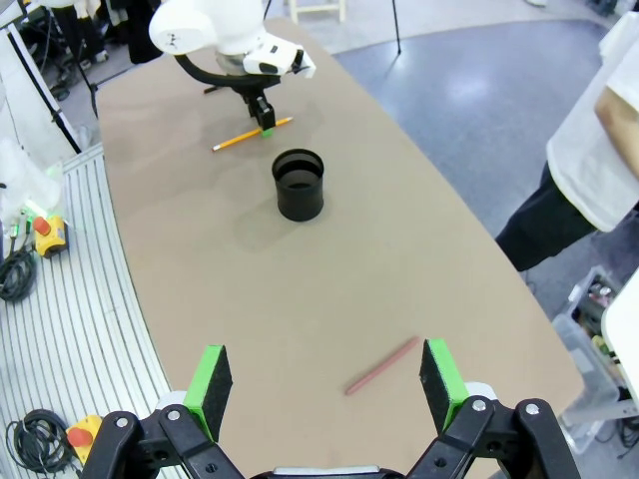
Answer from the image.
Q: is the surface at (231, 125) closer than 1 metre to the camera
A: yes
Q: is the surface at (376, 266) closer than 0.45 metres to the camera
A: no
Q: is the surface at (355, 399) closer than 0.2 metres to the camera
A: no
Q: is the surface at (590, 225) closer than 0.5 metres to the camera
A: no
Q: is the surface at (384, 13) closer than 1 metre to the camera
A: no
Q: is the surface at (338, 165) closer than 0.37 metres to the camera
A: no
